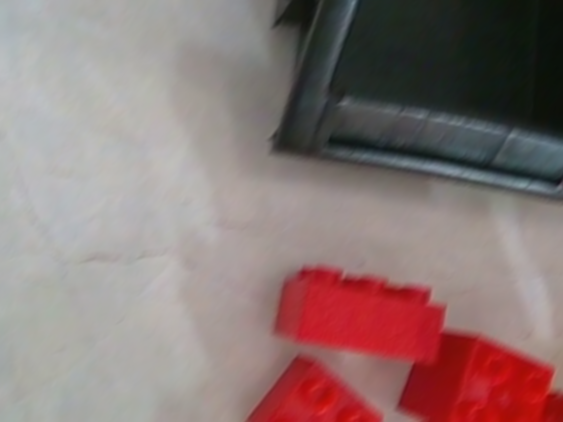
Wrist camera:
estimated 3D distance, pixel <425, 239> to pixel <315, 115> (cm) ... 7.8
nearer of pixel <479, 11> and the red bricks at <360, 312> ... red bricks at <360, 312>
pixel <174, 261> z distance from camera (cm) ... 23.5
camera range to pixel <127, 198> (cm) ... 23.3
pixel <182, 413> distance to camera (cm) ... 23.1
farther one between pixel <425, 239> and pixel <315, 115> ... pixel <425, 239>
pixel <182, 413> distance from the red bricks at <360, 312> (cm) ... 6.8
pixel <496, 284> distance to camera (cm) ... 26.4
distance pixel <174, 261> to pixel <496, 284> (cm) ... 12.3
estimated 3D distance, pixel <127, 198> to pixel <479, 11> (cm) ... 15.6
